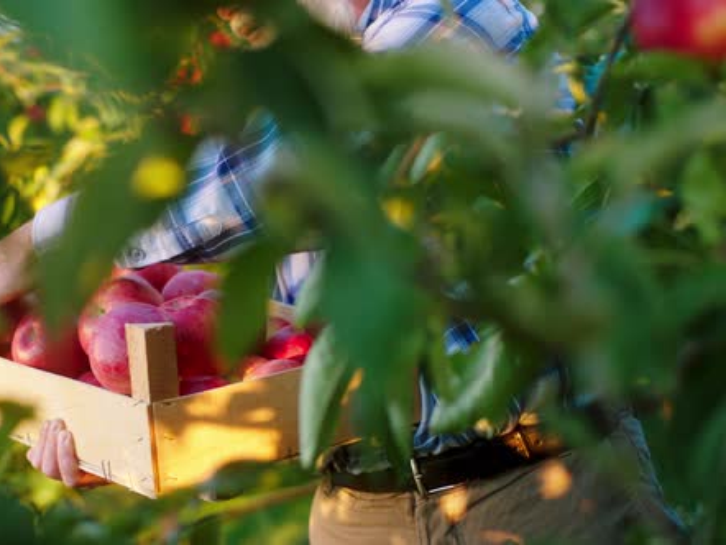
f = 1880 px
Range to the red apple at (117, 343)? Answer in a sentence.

In this image, the depth of the red apple at (117, 343) is roughly 2.01 m.

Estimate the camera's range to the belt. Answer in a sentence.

From where the picture was taken, the belt is about 2.11 m away.

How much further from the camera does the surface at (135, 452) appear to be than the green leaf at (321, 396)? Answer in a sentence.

The depth of the surface at (135, 452) exceeds that of the green leaf at (321, 396) by 0.66 m.

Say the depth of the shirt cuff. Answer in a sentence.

The depth at the shirt cuff is 1.70 m.

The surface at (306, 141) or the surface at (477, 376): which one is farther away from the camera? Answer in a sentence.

As for the surface at (306, 141) and the surface at (477, 376), the farther away is the surface at (477, 376).

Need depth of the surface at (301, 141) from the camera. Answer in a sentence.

From where the picture was taken, the surface at (301, 141) is about 0.93 m away.

